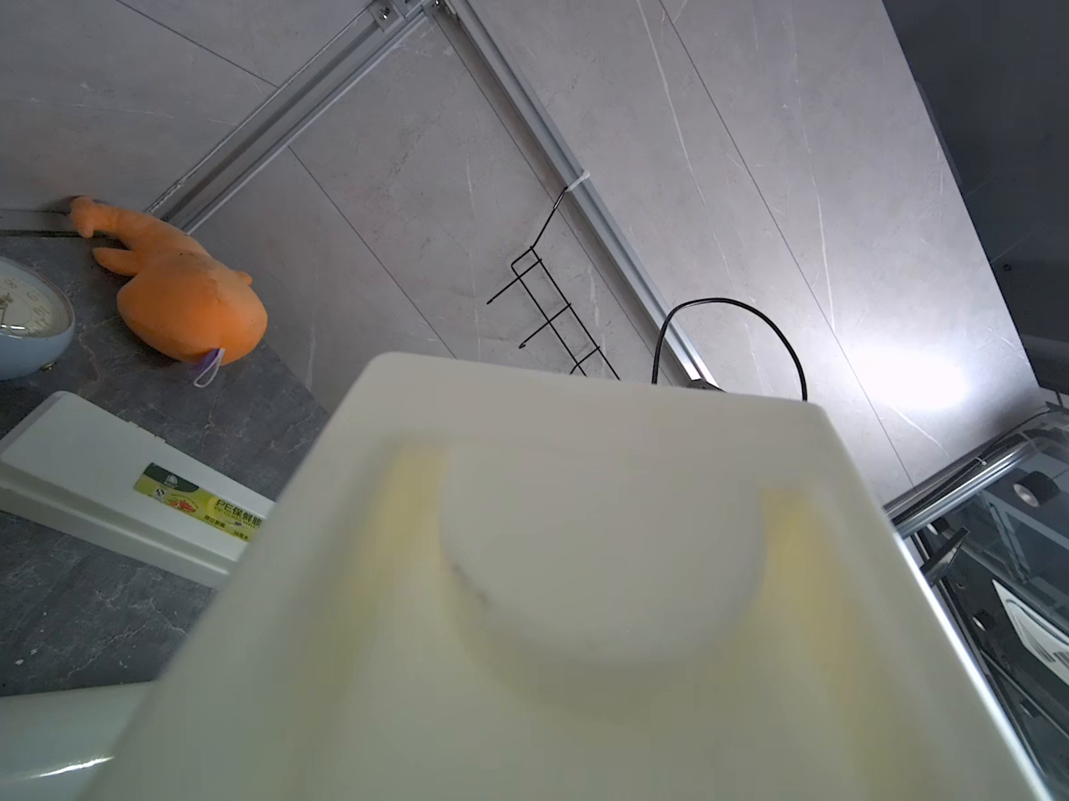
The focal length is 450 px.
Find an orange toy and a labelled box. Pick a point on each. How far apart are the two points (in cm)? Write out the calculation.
Orange toy: pixel (180, 305), depth ≈ 44.5 cm
Labelled box: pixel (96, 478), depth ≈ 33.9 cm
Gap across the image ≈ 14.4 cm
Depth gap = 44.5 − 33.9 = 10.6 cm
Total distance = √(gap across the image² + depth gap²) = √(14.4² + 10.6²) = 17.9 cm
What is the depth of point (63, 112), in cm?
40.7
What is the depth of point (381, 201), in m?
0.63
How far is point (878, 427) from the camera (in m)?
0.73
